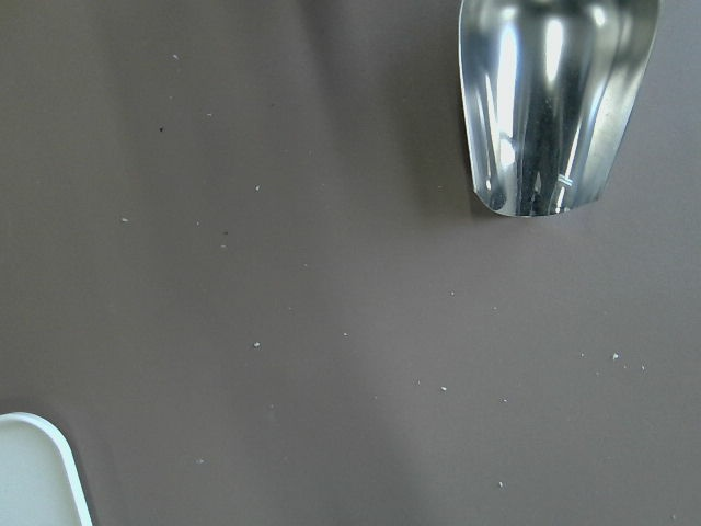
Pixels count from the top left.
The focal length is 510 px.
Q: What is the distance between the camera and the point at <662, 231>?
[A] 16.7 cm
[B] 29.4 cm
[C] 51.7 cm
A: B
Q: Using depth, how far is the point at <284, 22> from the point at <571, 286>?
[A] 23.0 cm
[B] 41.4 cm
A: A
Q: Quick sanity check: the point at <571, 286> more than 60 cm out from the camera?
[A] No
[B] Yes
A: A
